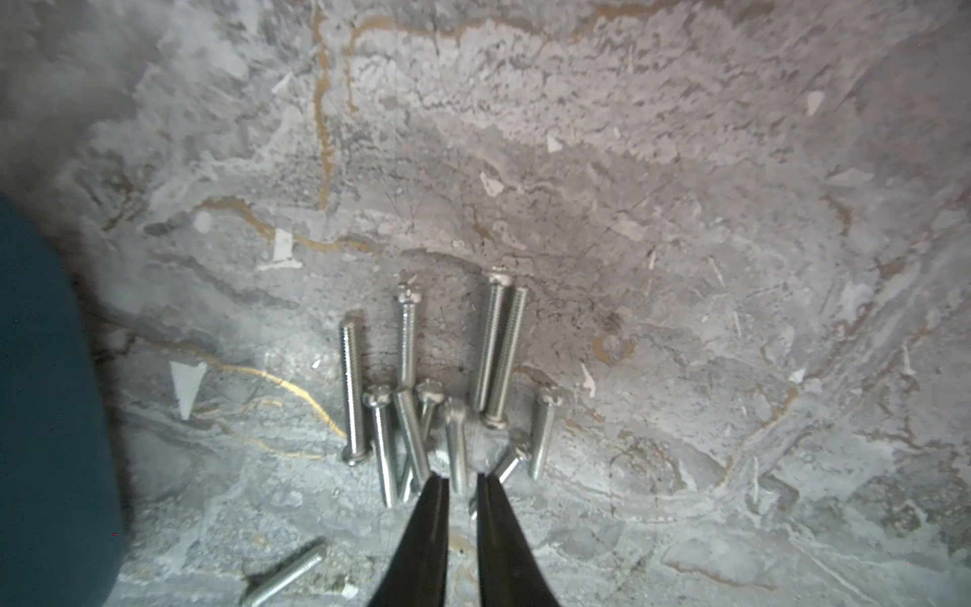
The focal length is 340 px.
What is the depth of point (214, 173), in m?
0.09
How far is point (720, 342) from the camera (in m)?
0.12
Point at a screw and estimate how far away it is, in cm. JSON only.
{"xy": [493, 418], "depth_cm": 11.2}
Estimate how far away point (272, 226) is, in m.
0.09
